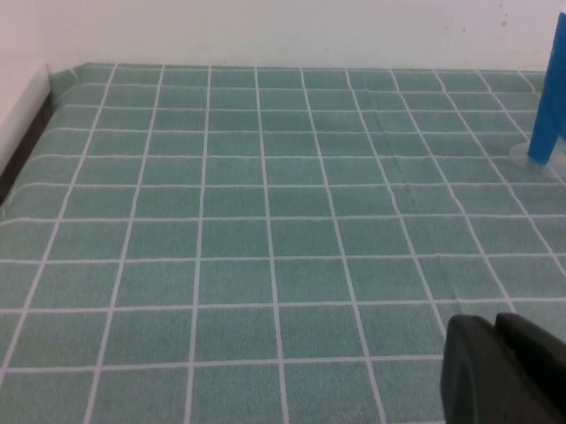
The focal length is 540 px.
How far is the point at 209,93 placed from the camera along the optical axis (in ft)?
1.740

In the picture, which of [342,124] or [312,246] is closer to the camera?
[312,246]

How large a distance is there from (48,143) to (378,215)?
0.275 metres

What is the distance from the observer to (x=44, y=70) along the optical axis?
56.6 centimetres

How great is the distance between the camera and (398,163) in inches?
17.73

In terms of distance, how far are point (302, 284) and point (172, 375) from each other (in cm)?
9.8

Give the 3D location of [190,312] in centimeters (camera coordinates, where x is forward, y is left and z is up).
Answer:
(31.8, 5.6, -5.7)

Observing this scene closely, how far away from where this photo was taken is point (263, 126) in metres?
0.487

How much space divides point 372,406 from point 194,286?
0.128 metres

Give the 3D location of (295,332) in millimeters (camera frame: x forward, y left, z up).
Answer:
(311, -6, -67)

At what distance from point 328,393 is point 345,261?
0.099 meters

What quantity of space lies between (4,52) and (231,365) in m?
0.451

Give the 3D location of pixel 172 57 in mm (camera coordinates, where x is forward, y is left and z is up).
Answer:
(575, 121, 169)

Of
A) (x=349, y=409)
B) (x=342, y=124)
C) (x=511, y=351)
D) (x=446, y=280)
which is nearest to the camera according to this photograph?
(x=511, y=351)

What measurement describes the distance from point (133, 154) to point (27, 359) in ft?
0.656

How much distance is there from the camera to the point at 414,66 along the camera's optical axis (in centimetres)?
60.1

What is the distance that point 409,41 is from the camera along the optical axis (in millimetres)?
583

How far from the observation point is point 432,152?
0.467m

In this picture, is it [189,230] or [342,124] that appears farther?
[342,124]

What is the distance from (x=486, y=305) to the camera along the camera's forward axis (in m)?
0.334

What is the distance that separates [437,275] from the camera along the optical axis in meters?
0.351

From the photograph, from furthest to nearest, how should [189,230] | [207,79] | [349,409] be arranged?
[207,79] > [189,230] > [349,409]

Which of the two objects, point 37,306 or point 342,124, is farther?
point 342,124
